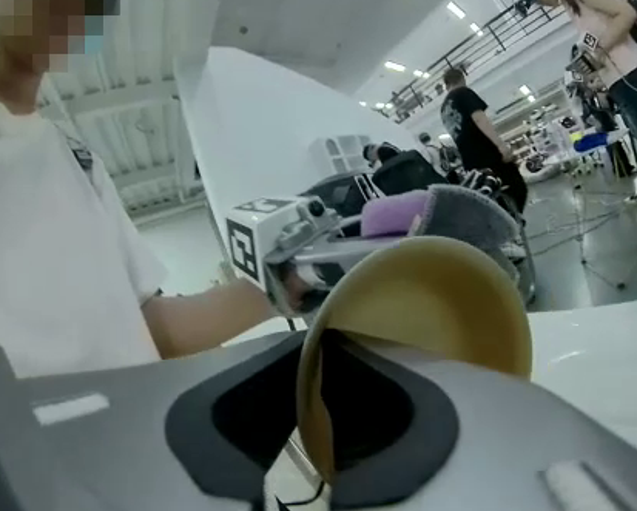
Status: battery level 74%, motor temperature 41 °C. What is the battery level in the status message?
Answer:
The battery level is 74%.
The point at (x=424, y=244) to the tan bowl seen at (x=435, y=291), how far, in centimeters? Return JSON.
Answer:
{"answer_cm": 4}
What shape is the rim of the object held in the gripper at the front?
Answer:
Round, like a circle
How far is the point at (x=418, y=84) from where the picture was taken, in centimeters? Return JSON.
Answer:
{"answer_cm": 518}
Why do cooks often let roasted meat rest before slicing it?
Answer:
Resting helps the meat hold on to its juices when it is cut.
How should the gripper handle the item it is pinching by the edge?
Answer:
Keep a steady but gentle grip on the rim and move slowly so it doesn't twist or slip.
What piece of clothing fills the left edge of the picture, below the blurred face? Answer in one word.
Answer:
Shirt
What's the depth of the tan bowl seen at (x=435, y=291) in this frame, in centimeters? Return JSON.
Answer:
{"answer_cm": 14}
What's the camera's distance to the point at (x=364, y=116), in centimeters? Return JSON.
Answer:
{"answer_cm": 352}
